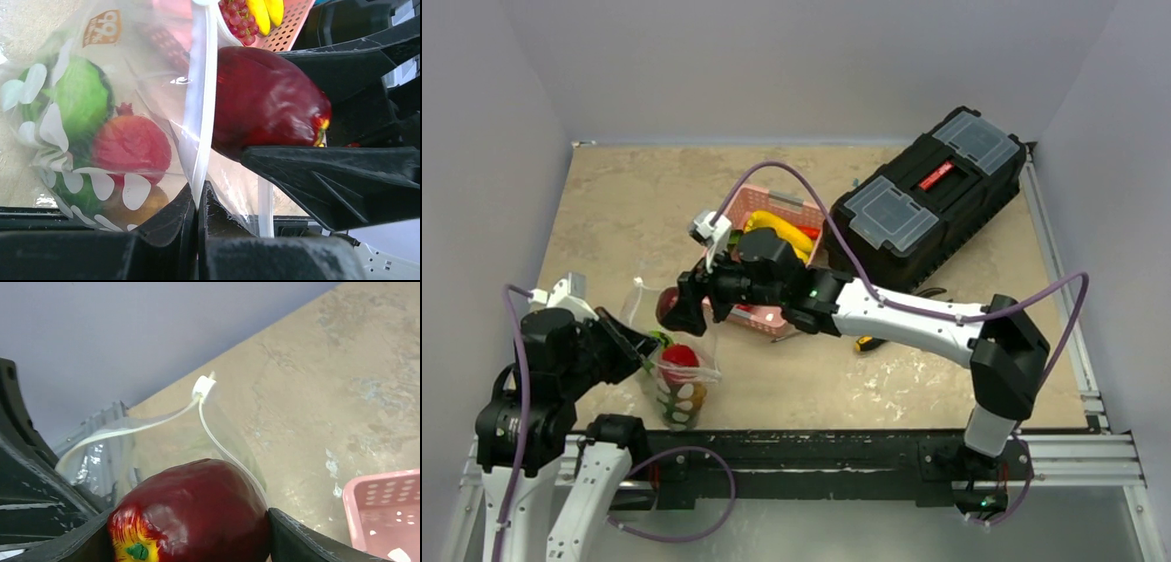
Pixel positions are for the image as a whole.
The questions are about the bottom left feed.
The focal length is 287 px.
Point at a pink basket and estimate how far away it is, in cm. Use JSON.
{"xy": [415, 506], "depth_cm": 30.4}
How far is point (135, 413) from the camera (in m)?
0.56
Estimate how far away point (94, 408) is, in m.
0.58
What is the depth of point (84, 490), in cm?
17.7
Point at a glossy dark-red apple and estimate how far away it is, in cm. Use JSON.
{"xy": [192, 525], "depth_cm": 10.8}
